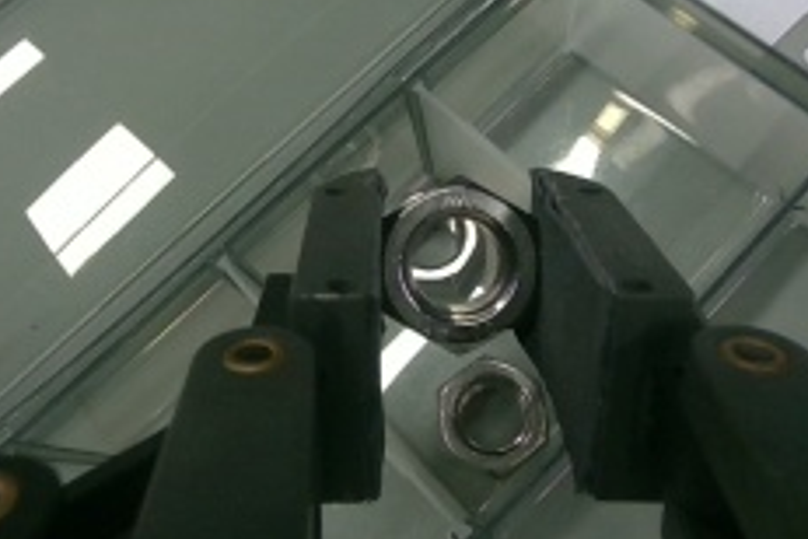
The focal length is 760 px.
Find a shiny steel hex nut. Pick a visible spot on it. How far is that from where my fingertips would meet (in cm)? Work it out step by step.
Where the fingertips would meet: at (459, 231), depth ≈ 11.4 cm
Shiny steel hex nut: at (484, 449), depth ≈ 15.3 cm
Forward = object depth − fingertip depth = 15.3 − 11.4 = 3.9 cm
Right of the fingertips ≈ 0.8 cm
Down from the fingertips ≈ 4.7 cm
Total distance = √(forward² + right² + down²) = √(3.9² + 0.8² + 4.7²) = 6.2 cm
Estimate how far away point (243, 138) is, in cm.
18.9
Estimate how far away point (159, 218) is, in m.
0.18
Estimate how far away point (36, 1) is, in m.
0.21
